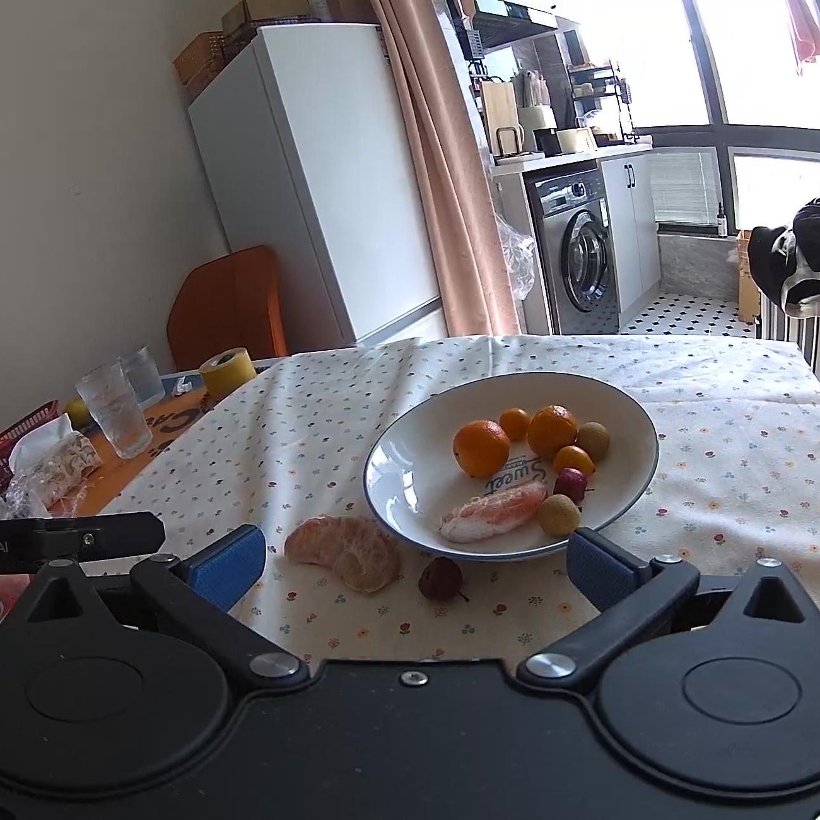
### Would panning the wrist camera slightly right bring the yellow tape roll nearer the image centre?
No.

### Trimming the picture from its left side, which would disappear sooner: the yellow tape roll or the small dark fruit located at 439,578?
The yellow tape roll.

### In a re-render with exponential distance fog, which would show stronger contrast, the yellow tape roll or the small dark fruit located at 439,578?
The small dark fruit.

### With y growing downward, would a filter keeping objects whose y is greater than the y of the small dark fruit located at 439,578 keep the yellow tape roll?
No.

